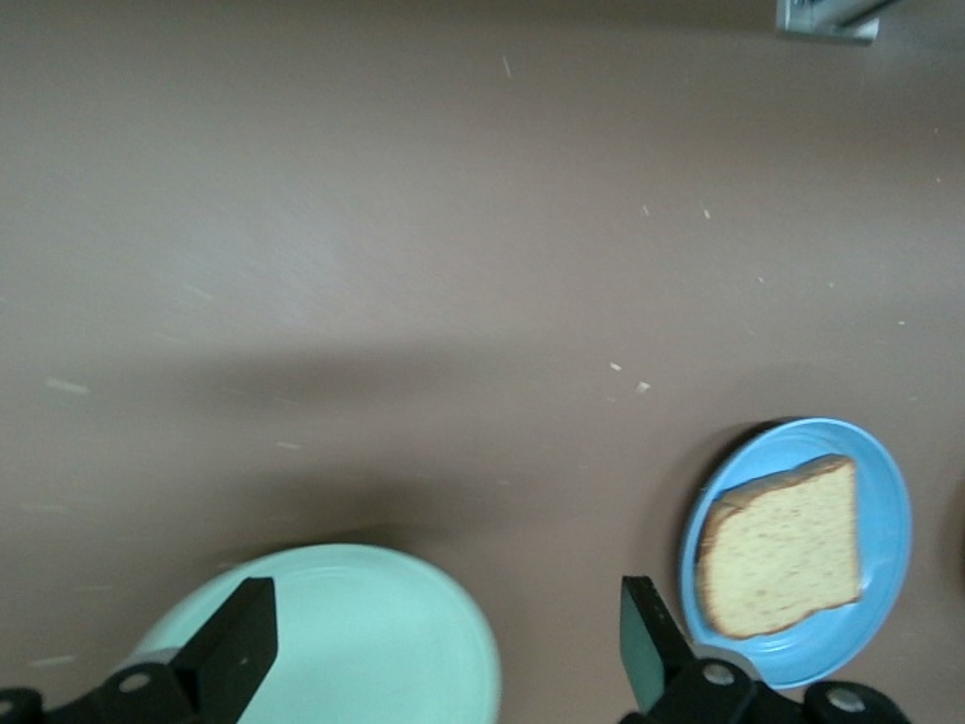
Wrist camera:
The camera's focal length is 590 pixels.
Prompt: Starting at the middle of the photo, does the path to the blue plate at pixel <802, 655> head away from or towards the right border?
(A) towards
(B) away from
Response: A

Prompt: To put the bread slice at pixel <778, 539> at the image centre by sliding the object itself, should it move left or right?
(A) left
(B) right
Response: A

Prompt: If you covered the half of the photo that does show the bread slice at pixel <778, 539>, which half would stay visible, right or left?
(A) right
(B) left
Response: B

